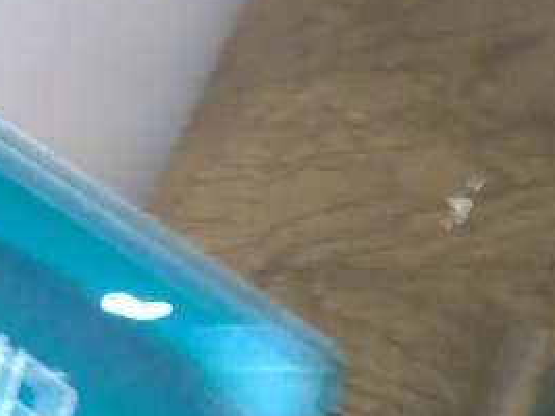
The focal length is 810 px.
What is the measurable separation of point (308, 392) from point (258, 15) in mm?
677

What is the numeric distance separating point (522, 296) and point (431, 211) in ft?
0.274

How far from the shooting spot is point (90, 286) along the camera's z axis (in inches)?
2.79

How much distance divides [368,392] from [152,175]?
1.425 feet

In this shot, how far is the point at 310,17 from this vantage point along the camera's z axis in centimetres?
63.6

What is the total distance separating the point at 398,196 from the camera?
17.53 inches

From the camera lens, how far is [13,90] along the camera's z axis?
69.2 centimetres

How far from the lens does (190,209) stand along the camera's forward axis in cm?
62.6

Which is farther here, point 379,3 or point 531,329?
point 379,3

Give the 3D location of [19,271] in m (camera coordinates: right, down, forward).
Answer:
(-0.024, 0.006, 0.074)

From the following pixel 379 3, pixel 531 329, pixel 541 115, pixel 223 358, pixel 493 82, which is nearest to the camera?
pixel 223 358

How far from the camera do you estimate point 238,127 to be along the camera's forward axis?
0.636 m

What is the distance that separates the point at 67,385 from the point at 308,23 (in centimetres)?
58.4

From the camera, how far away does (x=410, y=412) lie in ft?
1.174

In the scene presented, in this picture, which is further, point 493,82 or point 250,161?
point 250,161

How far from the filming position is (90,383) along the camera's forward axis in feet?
0.237

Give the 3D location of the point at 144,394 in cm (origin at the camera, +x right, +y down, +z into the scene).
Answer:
(-1.2, 1.6, 7.0)

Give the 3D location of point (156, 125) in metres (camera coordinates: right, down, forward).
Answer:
(-0.115, -0.076, 0.773)

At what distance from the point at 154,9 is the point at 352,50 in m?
0.280

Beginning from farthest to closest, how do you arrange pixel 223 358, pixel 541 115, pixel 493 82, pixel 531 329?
pixel 493 82, pixel 541 115, pixel 531 329, pixel 223 358

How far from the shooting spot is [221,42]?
81.7 centimetres

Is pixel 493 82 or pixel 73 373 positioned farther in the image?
pixel 493 82

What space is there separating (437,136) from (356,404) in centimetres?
15.2
